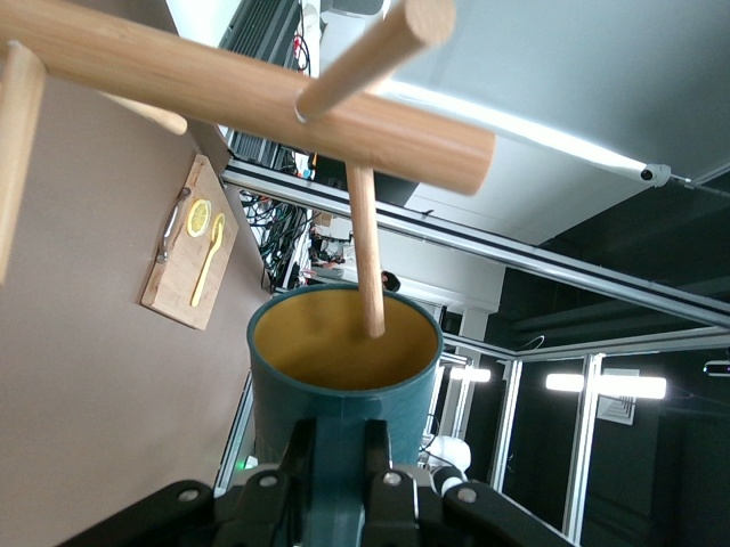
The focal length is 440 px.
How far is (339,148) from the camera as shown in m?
0.150

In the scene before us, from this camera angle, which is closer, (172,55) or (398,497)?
(398,497)

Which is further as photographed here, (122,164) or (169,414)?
(169,414)

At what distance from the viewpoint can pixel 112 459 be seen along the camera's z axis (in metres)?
0.654

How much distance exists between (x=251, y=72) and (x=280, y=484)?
123 millimetres

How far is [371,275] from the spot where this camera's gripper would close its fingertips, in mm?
66

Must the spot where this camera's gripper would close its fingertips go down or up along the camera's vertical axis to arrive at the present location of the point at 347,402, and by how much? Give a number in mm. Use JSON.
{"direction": "up", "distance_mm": 22}

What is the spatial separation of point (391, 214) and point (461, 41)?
7.648 feet

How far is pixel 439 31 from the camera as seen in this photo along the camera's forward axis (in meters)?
0.075

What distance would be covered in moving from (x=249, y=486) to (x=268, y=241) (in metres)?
1.378

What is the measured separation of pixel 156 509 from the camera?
4.04 inches

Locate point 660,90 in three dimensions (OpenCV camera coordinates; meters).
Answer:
(1.761, -1.132, 2.638)

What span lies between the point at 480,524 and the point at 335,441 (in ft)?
0.185

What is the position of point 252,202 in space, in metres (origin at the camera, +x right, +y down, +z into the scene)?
(-0.276, -0.182, 1.053)

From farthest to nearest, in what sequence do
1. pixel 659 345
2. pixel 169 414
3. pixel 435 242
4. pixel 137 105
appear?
pixel 659 345, pixel 169 414, pixel 435 242, pixel 137 105

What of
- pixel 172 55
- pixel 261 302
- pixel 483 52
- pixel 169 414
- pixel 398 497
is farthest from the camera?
pixel 483 52

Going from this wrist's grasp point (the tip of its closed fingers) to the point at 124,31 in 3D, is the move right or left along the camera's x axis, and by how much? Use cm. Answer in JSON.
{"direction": "left", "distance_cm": 6.7}

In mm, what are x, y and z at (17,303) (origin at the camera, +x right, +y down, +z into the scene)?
(-293, 21, 366)

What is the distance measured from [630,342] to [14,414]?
1.403 meters

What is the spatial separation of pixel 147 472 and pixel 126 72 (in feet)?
2.950

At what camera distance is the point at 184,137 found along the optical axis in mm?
601

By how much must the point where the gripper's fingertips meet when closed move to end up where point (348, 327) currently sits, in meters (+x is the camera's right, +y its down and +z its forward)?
(0.001, -0.040, 0.039)

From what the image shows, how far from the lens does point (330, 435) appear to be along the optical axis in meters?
0.142

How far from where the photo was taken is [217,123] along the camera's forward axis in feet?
0.499

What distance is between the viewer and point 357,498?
0.470ft

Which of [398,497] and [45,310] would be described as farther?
[45,310]

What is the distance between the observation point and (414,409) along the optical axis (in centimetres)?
15.9
